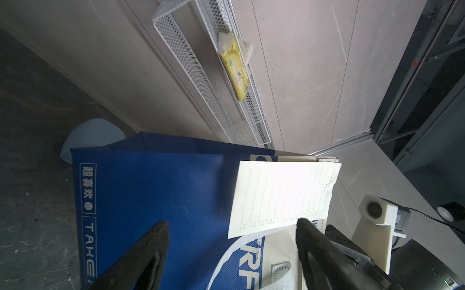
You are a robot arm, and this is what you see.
Q: Is the lined white receipt's width bigger than 3.2 centimetres? Write 1 for yes and 0 for no.
A: 1
Q: how far away is the lined white receipt from the camera in this shot
No need to be exact. Say it as you would aloud.
A: seventeen centimetres
